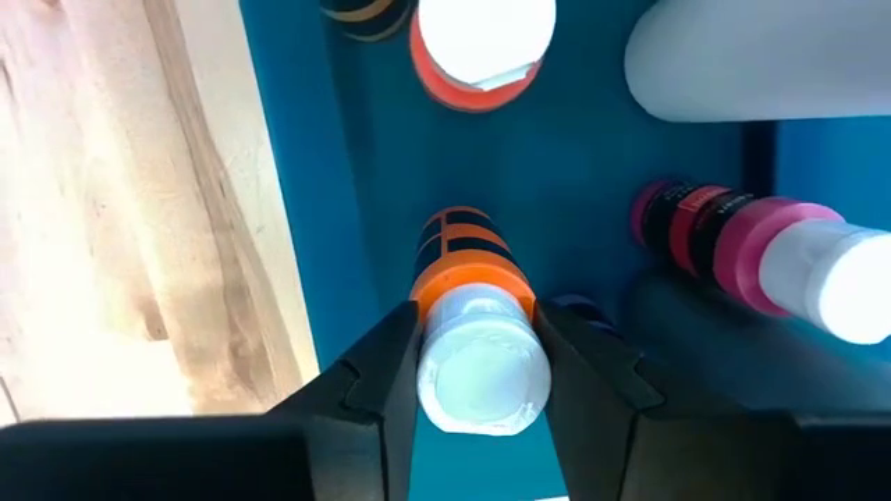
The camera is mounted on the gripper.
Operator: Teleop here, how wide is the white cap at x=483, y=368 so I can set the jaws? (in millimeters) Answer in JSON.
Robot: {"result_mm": 24}
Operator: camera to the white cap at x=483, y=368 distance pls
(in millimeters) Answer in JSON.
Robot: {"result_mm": 86}
